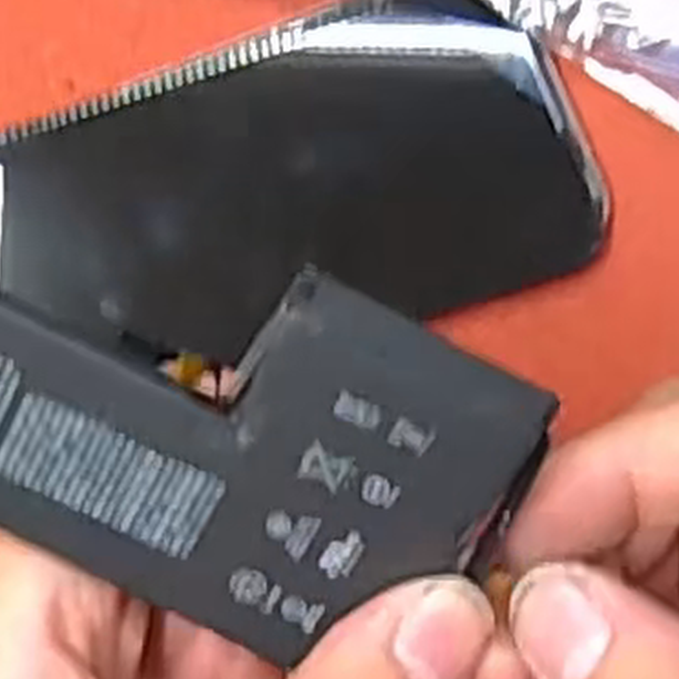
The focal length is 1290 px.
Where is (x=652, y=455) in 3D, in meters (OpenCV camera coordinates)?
(0.049, 0.018, 0.207)

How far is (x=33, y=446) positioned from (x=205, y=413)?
0.028 meters

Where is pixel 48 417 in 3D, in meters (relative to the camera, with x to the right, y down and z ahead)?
(-0.045, 0.012, 0.197)

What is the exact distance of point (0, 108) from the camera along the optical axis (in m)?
0.318

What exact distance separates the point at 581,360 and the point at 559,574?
111mm

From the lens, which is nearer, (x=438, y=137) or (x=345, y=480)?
(x=345, y=480)

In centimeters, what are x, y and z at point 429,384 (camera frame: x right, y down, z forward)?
(1.3, 0.6, 19.1)

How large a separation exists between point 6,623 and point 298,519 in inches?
1.94

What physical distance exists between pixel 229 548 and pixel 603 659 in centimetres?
5.8

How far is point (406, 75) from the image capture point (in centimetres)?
30.0

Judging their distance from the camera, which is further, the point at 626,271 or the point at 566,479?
the point at 626,271

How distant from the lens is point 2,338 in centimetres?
19.1

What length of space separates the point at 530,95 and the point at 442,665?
0.483ft

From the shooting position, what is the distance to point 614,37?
0.282 m

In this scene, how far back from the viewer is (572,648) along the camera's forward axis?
0.655 ft

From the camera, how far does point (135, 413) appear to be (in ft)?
0.646

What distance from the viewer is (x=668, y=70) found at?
280 mm

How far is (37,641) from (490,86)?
165 millimetres

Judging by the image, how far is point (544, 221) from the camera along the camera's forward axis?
304mm

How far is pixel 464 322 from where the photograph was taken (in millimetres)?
307
